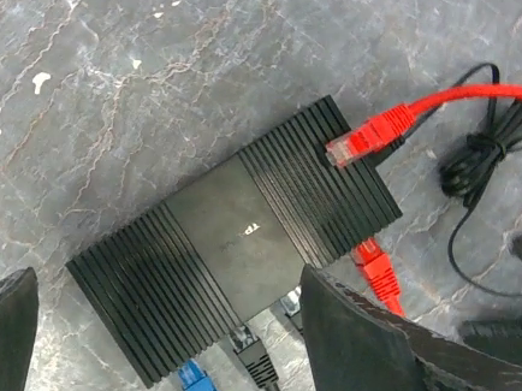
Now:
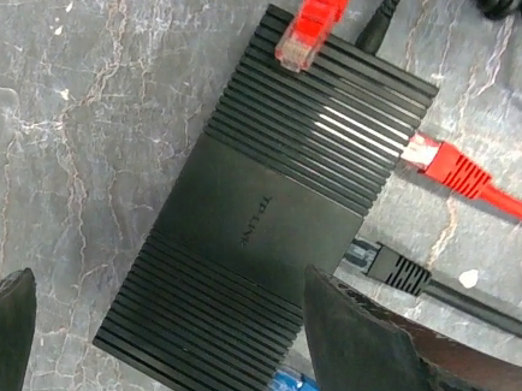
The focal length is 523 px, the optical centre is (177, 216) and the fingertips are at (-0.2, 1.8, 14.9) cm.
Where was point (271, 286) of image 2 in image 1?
[225, 290]
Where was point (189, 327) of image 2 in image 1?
[149, 291]
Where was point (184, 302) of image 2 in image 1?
[156, 271]
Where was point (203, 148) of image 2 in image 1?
[231, 165]
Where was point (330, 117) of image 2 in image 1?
[325, 194]
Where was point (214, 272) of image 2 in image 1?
[190, 259]
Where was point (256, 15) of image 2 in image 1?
[305, 94]
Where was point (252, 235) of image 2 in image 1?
[231, 247]
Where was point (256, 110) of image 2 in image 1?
[281, 160]
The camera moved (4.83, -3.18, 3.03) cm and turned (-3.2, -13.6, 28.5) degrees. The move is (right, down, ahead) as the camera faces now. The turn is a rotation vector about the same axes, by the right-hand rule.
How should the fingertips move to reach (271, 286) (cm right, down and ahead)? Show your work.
Same point in image 1: (225, 290)
Lens distortion: small
Corrected for the turn = (225, 290) rotated by (3.2, 13.6, -28.5) degrees = (374, 200)
Parallax in x = 374 - 271 = 103 px
Pixels from centre = 374 - 177 = 197 px
Depth = (focal length * move right - pixels from centre * move ahead) / parallax = (523 * 4.83 - 197 * 3.03) / 103 = (2526.09 - 596.91) / 103 = 1929.18 / 103 = 18.7 cm
Right of the camera = (x - centre x) * depth / focal length = (271 - 177) * 18.7 / 523 = 3.4 cm
Down from the camera = (y - centre y) * depth / focal length = (286 - 216) * 18.7 / 523 = 2.5 cm
From the fingertips = (right, down, depth) - fingertips = (3.4, 2.5, 18.7) - (-0.2, 1.8, 14.9) = (3.6, 0.7, 3.8) cm
Is that point where the fingertips would close? no
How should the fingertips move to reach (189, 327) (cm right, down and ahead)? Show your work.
Same point in image 1: (149, 291)
Lens distortion: small
Corrected for the turn = (149, 291) rotated by (3.2, 13.6, -28.5) degrees = (302, 237)
Parallax in x = 302 - 189 = 113 px
Pixels from centre = 302 - 177 = 125 px
Depth = (focal length * move right - pixels from centre * move ahead) / parallax = (523 * 4.83 - 125 * 3.03) / 113 = (2526.09 - 378.75) / 113 = 2147.34 / 113 = 19.0 cm
Right of the camera = (x - centre x) * depth / focal length = (189 - 177) * 19.0 / 523 = 0.4 cm
Down from the camera = (y - centre y) * depth / focal length = (327 - 216) * 19.0 / 523 = 4.0 cm
From the fingertips = (right, down, depth) - fingertips = (0.4, 4.0, 19.0) - (-0.2, 1.8, 14.9) = (0.6, 2.2, 4.1) cm
Is that point where the fingertips would close? no
